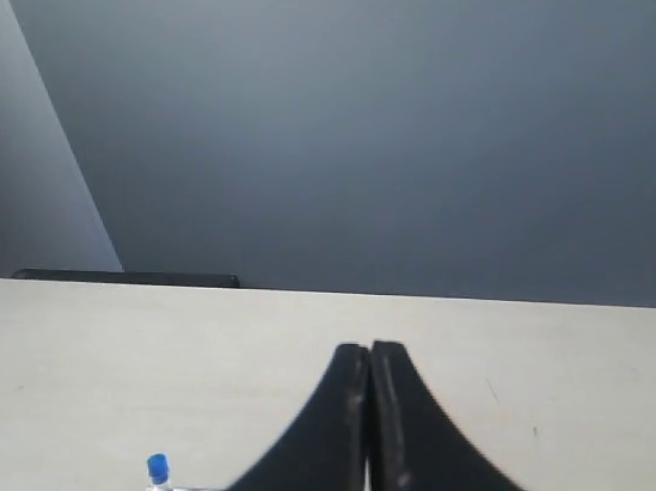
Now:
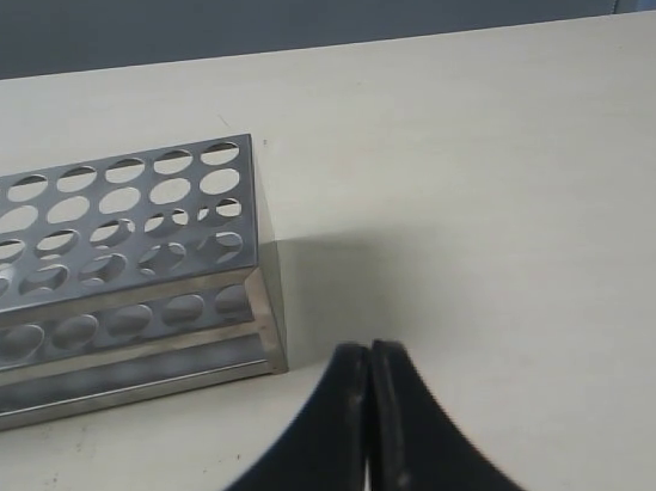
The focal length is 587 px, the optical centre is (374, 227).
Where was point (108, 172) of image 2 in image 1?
out of view
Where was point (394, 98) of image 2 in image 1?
out of view
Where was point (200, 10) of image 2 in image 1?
[456, 224]
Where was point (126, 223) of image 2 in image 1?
out of view
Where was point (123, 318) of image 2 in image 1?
out of view
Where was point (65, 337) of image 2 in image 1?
out of view
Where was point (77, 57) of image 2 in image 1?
[343, 248]
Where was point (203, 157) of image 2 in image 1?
out of view
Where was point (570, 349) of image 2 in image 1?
out of view
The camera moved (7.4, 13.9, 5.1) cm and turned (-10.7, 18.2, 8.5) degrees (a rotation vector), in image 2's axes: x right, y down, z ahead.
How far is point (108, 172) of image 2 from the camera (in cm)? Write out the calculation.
Same point in image 1: out of view, so can't triangulate
Depth ≈ 33.5 cm
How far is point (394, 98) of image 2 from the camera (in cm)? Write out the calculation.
Same point in image 1: out of view, so can't triangulate
Depth ≈ 53.5 cm
